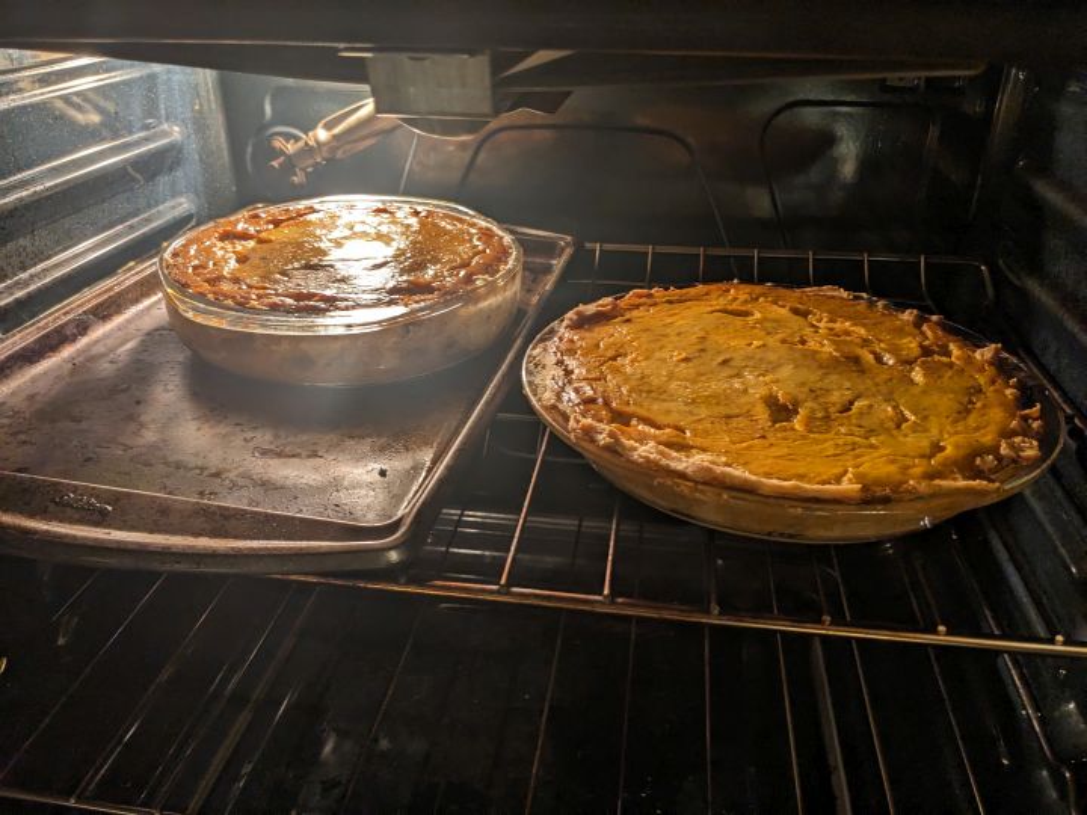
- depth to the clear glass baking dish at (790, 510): 47.3 centimetres
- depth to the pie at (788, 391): 55.7 centimetres
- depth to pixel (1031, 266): 63.4 centimetres
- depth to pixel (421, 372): 59.2 centimetres
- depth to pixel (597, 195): 75.9 centimetres
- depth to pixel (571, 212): 77.0 centimetres
